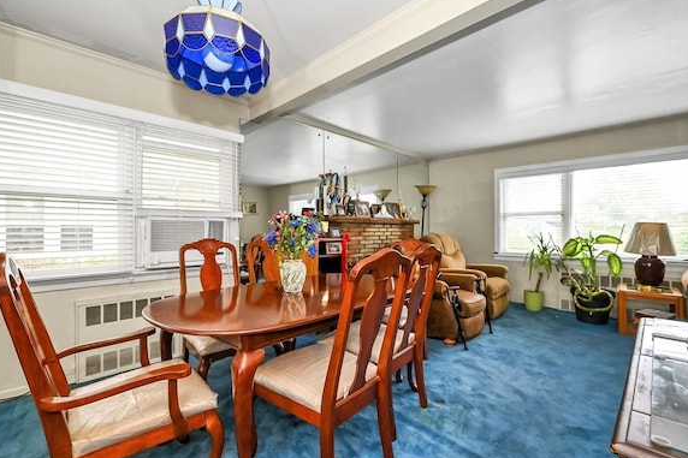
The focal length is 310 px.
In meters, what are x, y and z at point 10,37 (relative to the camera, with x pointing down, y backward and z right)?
(-1.26, -1.97, -2.20)

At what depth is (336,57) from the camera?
2.30 m

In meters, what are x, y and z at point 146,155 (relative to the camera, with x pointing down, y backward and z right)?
(-0.62, -2.56, -1.67)

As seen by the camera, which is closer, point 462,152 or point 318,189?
point 318,189

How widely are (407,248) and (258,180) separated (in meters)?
2.43

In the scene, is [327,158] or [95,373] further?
[327,158]

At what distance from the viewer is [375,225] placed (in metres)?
4.36

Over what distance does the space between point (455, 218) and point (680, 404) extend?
480 cm

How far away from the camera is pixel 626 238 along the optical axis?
401cm

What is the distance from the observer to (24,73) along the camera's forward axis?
6.63ft

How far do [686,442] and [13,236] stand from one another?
321 cm

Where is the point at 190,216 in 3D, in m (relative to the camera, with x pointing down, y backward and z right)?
(-0.11, -2.80, -1.42)

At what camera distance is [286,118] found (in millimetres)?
3381

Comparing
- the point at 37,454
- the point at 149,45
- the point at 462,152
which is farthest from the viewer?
the point at 462,152

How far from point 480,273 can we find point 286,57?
118 inches

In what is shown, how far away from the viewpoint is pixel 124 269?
2.43 metres

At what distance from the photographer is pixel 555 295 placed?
14.7 feet

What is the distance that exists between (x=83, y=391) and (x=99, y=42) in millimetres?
2336

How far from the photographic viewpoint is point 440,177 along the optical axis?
5506mm

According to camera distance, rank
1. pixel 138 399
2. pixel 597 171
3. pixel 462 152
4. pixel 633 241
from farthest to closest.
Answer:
pixel 462 152 → pixel 597 171 → pixel 633 241 → pixel 138 399

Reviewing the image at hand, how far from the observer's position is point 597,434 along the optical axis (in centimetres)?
175

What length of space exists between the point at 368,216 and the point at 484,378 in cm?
231

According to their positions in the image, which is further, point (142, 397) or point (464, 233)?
point (464, 233)
